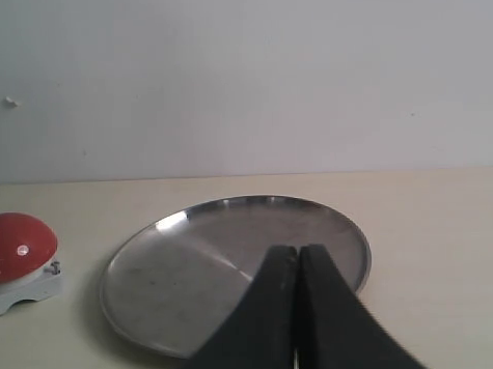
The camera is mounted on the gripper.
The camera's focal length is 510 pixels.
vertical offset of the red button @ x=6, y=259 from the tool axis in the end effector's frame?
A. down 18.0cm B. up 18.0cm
A.
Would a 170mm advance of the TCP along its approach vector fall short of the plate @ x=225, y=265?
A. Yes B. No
A.
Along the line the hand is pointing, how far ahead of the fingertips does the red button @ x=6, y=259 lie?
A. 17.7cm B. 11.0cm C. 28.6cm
C.
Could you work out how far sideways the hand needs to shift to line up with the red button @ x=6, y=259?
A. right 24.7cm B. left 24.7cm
B.
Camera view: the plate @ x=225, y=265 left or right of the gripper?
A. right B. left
B.
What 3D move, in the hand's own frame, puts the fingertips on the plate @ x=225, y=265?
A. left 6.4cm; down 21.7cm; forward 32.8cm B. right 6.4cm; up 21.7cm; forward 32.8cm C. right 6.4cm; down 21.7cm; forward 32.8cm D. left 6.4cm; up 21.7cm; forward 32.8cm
A.
